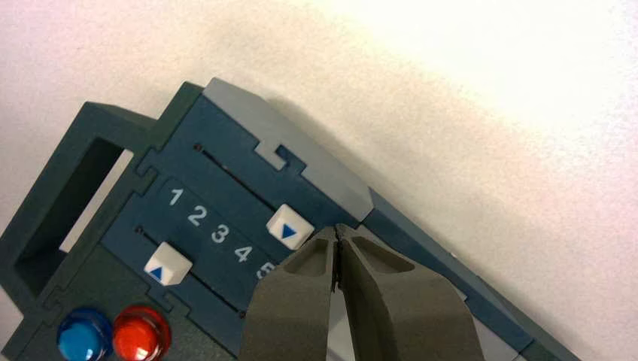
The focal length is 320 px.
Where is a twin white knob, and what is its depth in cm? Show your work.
Location: (168, 263)
Endpoints: (152, 254), (183, 279)
Span in the image = √((183 − 152)² + (279 − 254)²) = 40 px
Physical span ≈ 1.9 cm
Distance = focal length × physical span / span in the image = 320 × 1.9 / 40 = 15.2 cm
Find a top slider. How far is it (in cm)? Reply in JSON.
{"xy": [290, 226], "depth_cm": 14.3}
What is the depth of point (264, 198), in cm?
15.7
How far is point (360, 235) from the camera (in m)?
0.120
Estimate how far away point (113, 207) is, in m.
0.167
